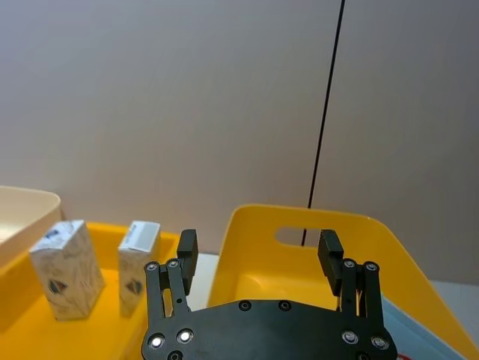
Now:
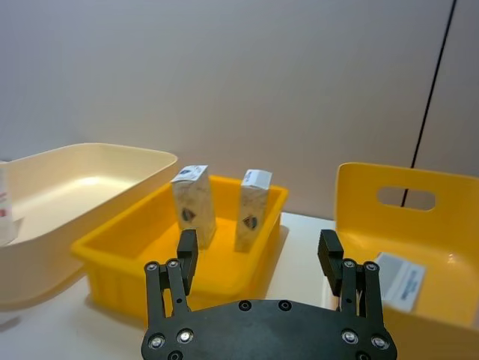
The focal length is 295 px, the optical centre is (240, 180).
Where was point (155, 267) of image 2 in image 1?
on the gripper
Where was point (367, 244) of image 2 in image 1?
[268, 286]
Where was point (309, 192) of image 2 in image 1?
[212, 230]
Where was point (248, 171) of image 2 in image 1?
[133, 224]
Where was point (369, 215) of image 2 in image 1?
[269, 256]
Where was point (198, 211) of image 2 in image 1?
[70, 280]
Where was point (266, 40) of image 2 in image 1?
[151, 71]
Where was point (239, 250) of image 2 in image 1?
[125, 315]
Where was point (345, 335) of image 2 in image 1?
on the gripper
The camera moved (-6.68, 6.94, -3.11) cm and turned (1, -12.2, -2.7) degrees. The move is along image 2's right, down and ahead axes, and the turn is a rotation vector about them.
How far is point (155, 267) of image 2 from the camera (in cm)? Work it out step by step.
Same point in image 1: it moves with the camera, so can't triangulate
Depth ~ 14.6 cm
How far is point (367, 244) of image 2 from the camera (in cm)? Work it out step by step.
Same point in image 1: (268, 286)
Lens distortion: small
With the camera's turn undone = (268, 286) rotated by (-1, 12.2, 2.7) degrees = (329, 299)
Shift in y = 299 - 244 = 55 px
Pixels from centre = 299 - 180 = 119 px
Depth = (focal length * move down - pixels from centre * move ahead) / shift = (295 * 6.94 - 119 * (-3.11)) / 55 = (2047.3 - (-370.09)) / 55 = 2417.39 / 55 = 44.0 cm
